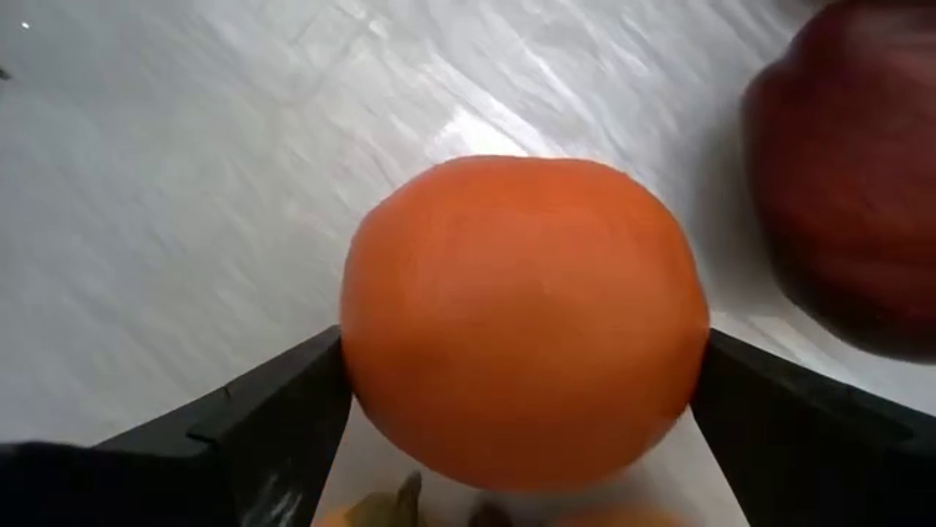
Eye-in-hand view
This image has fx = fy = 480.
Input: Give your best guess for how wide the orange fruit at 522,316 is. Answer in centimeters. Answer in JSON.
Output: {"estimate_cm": 7.0}
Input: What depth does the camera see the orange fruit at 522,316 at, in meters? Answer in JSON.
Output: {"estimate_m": 0.080}
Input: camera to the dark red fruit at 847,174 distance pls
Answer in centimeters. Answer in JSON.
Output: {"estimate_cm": 9.5}
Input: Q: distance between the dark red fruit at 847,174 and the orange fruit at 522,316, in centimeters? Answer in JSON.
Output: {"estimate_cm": 7.4}
